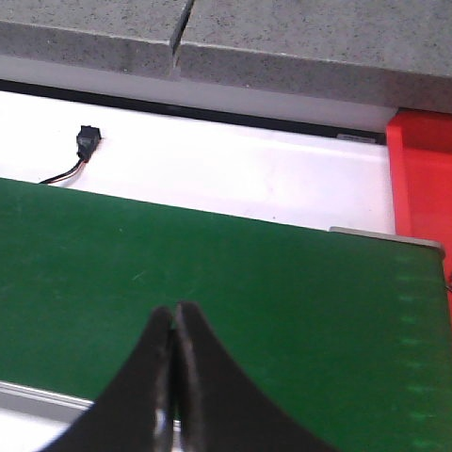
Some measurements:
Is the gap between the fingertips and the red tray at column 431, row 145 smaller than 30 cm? No.
